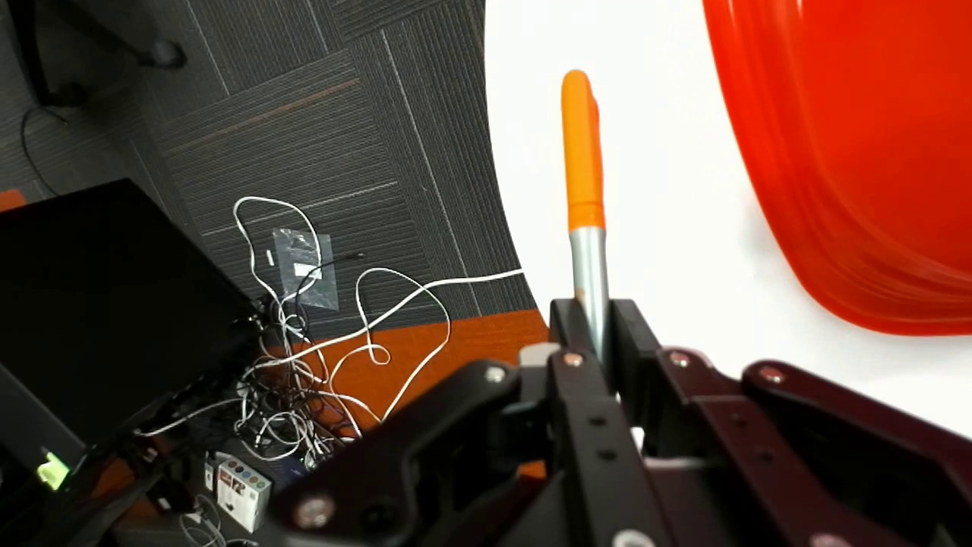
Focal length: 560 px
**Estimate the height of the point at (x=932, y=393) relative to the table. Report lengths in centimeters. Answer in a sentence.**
It's 0.0cm up.

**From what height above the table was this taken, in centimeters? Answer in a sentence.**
The camera is at 27.2cm.

